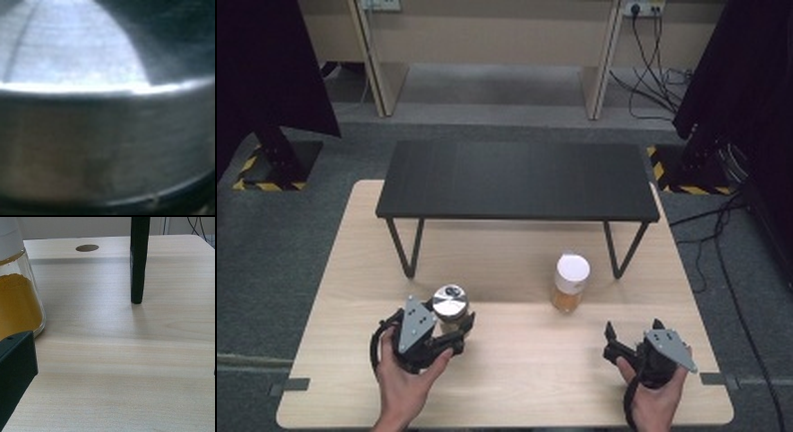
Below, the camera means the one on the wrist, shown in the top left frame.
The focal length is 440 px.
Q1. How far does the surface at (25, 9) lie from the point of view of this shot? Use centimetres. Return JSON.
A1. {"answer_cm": 5.8}

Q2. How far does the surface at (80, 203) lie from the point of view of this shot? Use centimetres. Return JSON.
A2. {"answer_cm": 5.2}

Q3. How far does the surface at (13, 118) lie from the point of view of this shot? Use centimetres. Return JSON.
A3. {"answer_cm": 4.6}

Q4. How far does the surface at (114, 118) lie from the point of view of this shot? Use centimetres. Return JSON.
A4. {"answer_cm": 4.8}

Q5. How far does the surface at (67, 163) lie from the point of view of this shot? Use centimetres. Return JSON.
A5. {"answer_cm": 4.9}

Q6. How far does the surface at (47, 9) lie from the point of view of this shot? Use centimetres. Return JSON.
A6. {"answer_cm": 5.8}

